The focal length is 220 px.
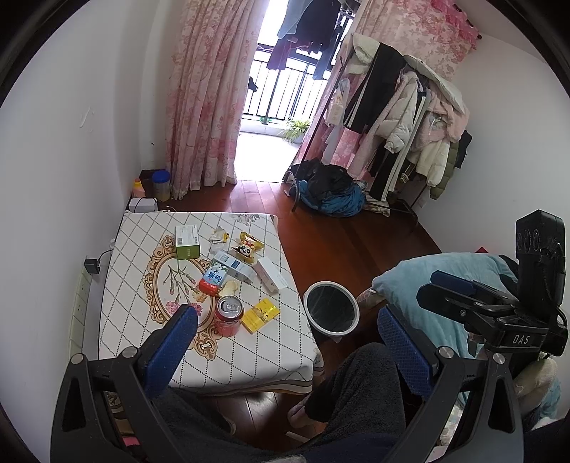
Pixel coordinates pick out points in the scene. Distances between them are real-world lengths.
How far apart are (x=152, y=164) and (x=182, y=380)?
1.559 meters

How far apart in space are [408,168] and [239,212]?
1.417 m

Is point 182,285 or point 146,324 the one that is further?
point 182,285

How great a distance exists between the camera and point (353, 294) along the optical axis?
1.241 m

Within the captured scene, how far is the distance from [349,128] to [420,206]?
51.67 inches

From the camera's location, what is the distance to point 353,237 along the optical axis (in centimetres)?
162.8

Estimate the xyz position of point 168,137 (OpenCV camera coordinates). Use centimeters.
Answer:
(-73.3, -64.2, 109.9)

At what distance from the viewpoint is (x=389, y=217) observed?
2.047 metres

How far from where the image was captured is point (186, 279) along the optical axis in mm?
542

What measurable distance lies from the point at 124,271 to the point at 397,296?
0.870 metres

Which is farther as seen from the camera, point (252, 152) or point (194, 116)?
point (252, 152)

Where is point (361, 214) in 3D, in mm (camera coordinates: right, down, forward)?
(686, -245, 1913)

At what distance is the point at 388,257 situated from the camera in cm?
159.5

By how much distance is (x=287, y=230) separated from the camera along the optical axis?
1.461 metres

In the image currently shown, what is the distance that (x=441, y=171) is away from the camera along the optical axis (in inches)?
52.07

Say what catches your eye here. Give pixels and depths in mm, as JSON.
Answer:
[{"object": "trash", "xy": [228, 315], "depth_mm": 405}]

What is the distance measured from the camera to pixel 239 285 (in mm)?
587

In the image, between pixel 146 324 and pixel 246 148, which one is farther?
pixel 246 148
